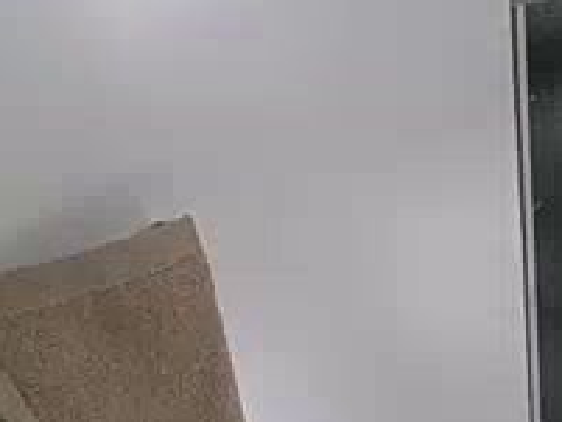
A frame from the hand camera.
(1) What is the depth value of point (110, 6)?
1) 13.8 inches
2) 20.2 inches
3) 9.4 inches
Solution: 3) 9.4 inches
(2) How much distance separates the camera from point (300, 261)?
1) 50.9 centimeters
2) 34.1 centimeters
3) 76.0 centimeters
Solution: 2) 34.1 centimeters
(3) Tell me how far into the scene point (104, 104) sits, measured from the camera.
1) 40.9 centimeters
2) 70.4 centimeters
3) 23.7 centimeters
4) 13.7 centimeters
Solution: 3) 23.7 centimeters
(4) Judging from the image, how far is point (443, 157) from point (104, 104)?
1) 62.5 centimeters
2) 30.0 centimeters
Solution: 2) 30.0 centimeters
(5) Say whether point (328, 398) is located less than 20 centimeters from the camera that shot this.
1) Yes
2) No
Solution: 2) No
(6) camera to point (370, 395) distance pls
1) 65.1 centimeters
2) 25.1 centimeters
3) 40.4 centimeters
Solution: 3) 40.4 centimeters
